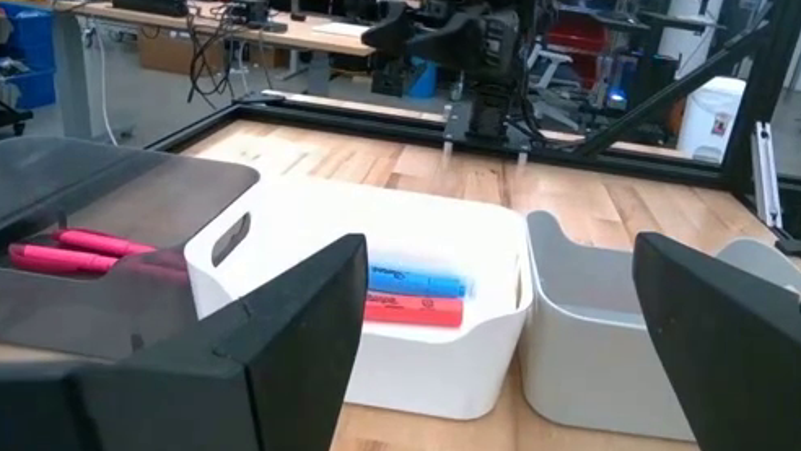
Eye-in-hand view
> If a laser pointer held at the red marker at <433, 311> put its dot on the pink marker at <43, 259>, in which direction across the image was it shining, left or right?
left
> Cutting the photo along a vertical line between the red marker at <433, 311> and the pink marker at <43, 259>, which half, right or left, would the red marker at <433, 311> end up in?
right
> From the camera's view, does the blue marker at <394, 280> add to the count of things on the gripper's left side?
yes
